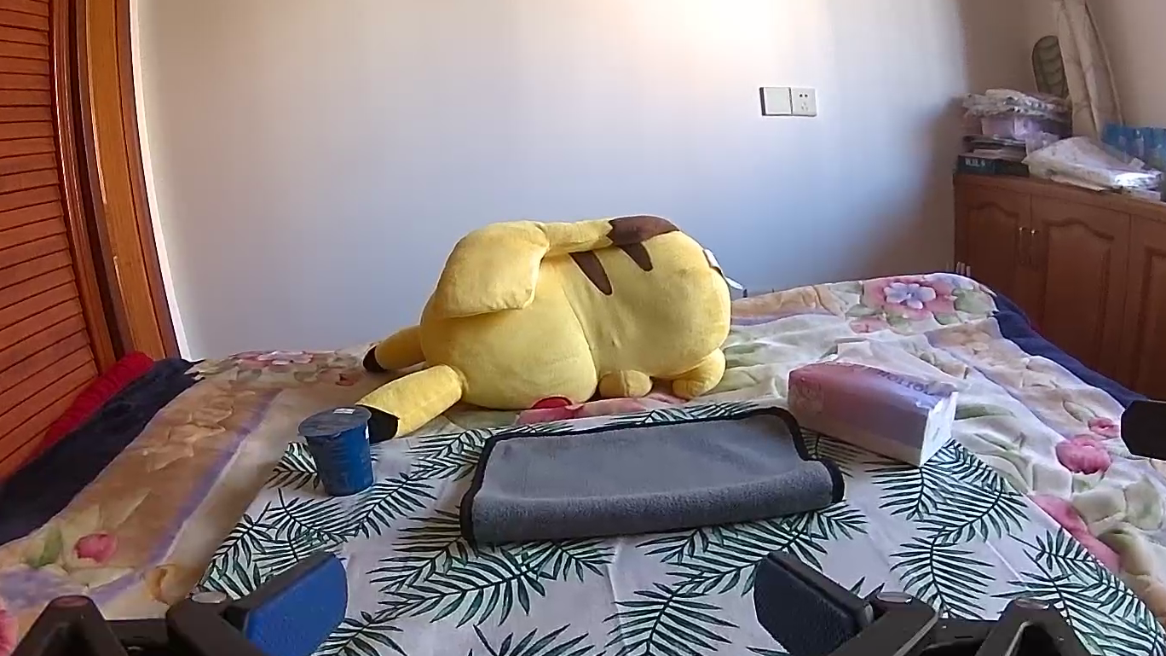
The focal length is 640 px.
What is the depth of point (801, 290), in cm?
105.4
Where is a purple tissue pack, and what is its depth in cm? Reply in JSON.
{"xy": [891, 415], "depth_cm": 51.7}
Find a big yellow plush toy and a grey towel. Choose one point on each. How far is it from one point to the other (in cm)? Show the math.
Big yellow plush toy: at (580, 310), depth ≈ 75.9 cm
Grey towel: at (636, 476), depth ≈ 53.2 cm
Offset in the image plane ≈ 17.9 cm
Depth offset = 75.9 - 53.2 = 22.7 cm
Total distance = sqrt(offset in the image plane^2 + depth offset^2) = sqrt(17.9^2 + 22.7^2) = 28.9 cm
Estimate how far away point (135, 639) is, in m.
0.080
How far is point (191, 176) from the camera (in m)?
1.622
